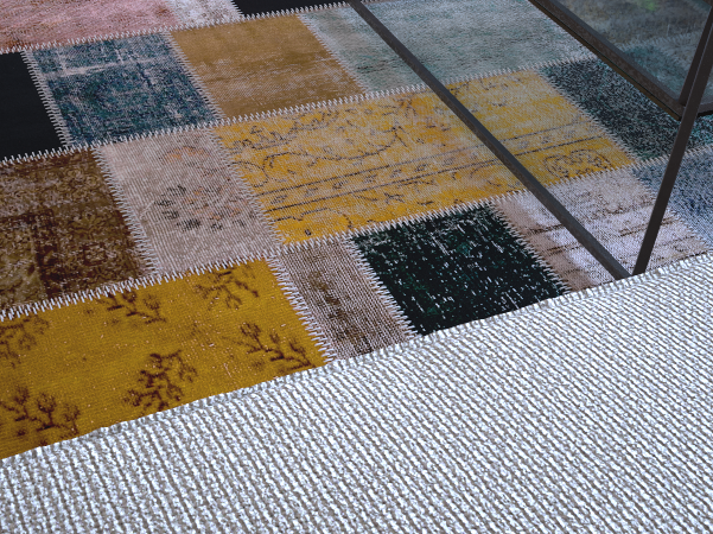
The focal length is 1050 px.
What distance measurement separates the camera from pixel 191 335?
3.99ft

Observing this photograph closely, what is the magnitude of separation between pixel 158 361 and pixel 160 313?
0.25 ft

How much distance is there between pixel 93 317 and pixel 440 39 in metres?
0.87

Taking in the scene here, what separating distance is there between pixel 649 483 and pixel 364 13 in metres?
1.32

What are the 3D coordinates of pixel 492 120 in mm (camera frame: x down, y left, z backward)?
(-229, -213, -1631)

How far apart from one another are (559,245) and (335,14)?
68cm

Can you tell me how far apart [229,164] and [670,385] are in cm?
89

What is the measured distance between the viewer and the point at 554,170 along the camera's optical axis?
1542 millimetres

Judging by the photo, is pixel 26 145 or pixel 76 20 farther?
pixel 76 20

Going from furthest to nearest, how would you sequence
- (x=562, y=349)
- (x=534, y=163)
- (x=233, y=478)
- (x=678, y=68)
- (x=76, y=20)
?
(x=76, y=20) > (x=534, y=163) > (x=678, y=68) > (x=562, y=349) > (x=233, y=478)

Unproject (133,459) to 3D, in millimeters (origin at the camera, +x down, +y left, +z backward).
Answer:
(117, 136, -646)

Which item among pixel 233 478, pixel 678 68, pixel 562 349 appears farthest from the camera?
pixel 678 68

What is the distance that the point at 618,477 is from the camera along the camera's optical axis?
0.63m

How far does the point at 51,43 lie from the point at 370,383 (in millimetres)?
1176

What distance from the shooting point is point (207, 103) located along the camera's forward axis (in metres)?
1.59

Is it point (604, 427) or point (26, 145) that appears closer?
point (604, 427)

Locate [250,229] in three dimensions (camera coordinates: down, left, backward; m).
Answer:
(-0.05, 0.14, -1.37)

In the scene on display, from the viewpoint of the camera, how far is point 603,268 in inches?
54.3

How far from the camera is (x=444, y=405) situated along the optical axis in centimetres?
69

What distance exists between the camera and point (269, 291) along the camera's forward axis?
50.6 inches

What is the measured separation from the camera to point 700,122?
1.68 m

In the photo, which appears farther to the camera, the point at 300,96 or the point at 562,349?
the point at 300,96

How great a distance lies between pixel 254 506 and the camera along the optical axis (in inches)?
24.2
